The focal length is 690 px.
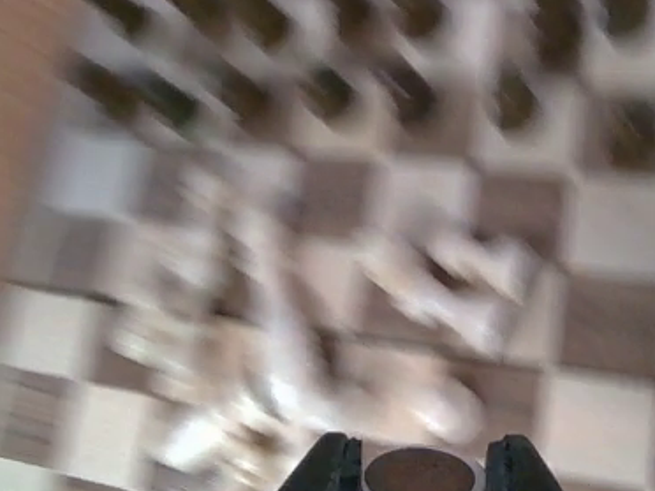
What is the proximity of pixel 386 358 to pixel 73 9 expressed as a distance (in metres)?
0.224

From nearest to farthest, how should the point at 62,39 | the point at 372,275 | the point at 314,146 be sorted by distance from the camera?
the point at 372,275, the point at 314,146, the point at 62,39

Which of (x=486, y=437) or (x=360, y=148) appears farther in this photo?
(x=360, y=148)

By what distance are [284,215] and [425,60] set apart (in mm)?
70

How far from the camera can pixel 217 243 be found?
22.5 cm

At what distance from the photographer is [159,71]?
0.266 metres

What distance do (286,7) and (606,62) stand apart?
0.116 metres

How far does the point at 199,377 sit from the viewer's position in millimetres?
230

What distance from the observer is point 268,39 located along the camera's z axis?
9.51 inches

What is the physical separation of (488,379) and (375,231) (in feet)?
0.191

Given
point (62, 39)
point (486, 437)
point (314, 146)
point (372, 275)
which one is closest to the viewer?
point (486, 437)

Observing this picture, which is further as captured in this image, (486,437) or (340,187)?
(340,187)

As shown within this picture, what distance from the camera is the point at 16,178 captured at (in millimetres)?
311

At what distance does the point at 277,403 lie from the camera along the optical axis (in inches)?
8.01

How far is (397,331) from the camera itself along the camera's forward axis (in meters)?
0.210

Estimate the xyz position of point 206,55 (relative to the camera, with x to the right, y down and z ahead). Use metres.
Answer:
(-0.044, -0.070, 0.260)

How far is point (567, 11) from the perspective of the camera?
18.5 cm

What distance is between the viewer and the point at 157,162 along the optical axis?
0.256 meters

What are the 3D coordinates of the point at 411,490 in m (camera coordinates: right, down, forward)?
(0.010, 0.030, 0.085)

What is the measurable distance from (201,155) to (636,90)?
0.485 ft

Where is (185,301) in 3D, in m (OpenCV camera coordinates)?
(-0.043, 0.017, 0.223)

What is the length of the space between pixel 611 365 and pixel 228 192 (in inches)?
5.31

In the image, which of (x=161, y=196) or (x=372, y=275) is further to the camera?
(x=161, y=196)
